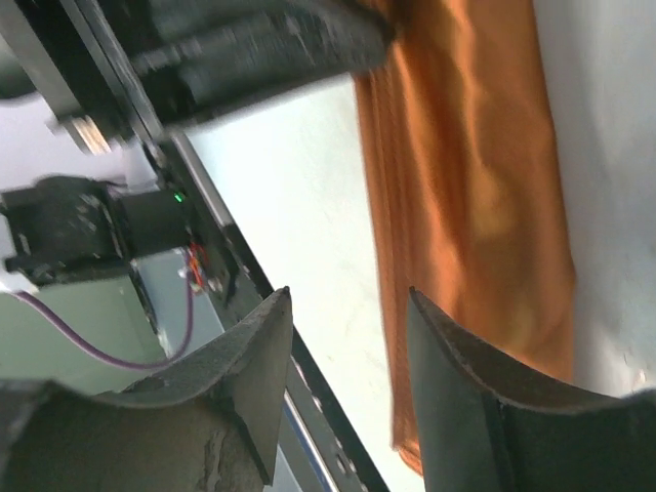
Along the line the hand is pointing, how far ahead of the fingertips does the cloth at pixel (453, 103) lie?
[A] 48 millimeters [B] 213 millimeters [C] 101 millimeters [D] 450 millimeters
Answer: A
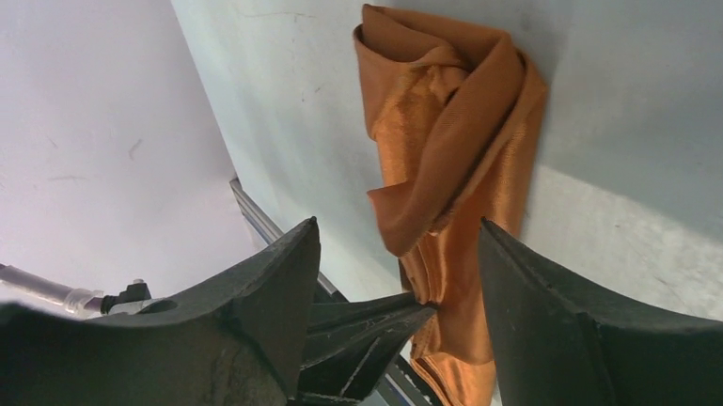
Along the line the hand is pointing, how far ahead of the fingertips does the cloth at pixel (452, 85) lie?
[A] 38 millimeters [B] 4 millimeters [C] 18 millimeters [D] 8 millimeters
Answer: A
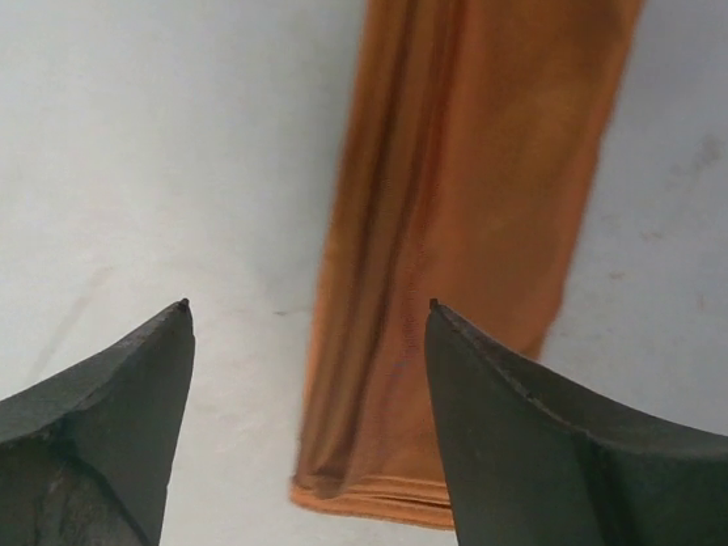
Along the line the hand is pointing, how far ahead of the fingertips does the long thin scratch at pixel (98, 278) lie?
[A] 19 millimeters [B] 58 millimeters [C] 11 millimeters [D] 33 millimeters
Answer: D
